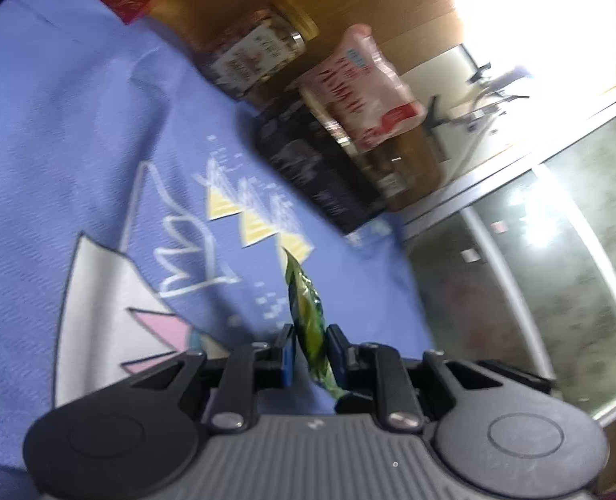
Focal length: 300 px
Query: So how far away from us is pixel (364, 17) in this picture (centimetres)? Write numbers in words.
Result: thirty-nine centimetres
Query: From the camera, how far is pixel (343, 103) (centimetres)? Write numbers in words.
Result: forty-five centimetres
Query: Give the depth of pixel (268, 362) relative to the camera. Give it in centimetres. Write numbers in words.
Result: nine centimetres
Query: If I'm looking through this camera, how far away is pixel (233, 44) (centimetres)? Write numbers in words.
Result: thirty-one centimetres
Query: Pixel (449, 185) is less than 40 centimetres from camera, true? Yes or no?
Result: no
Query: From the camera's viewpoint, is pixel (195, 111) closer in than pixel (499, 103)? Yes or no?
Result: yes
